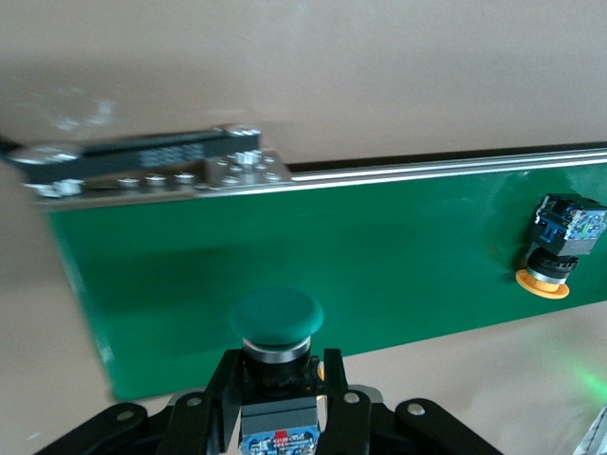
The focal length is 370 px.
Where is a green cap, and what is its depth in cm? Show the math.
Pixel: (275, 317)
Opposite edges: (229, 316), (322, 316)
Size in the image = 322 - 229 = 93 px
Actual size: about 3.7 cm
Depth = focal length * actual size / size in the image = 370 * 3.7 / 93 = 14.7 cm
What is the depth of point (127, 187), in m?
0.198
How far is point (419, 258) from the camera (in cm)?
26.5
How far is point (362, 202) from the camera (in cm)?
23.0
